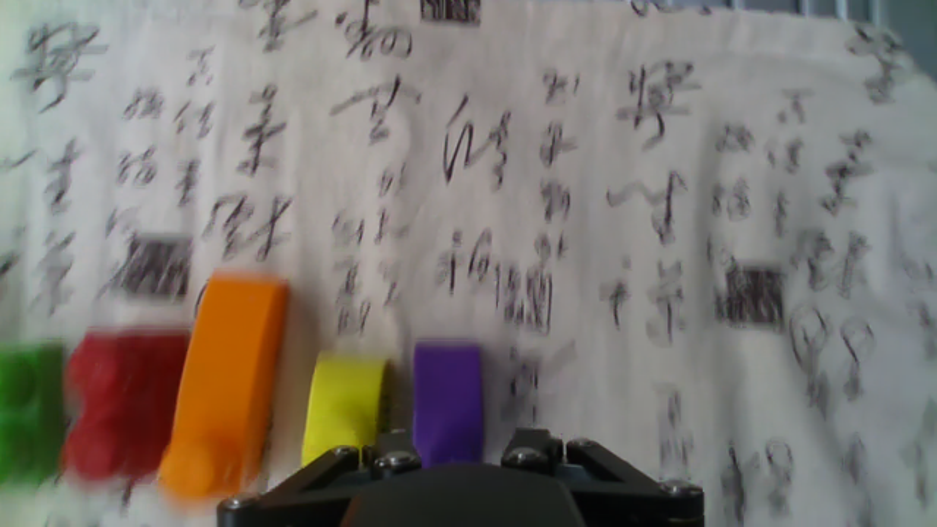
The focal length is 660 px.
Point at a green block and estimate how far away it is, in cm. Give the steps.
Pixel: (31, 360)
Edges: (32, 344), (32, 483)
Span in pixels = 483 − 344 = 139 px
Actual span ≈ 6.3 cm
Depth = focal length × actual span / span in pixels = 660 × 6.3 / 139 = 29.9 cm
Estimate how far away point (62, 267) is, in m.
0.33
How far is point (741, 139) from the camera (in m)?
0.35
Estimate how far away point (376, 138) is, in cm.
33.9
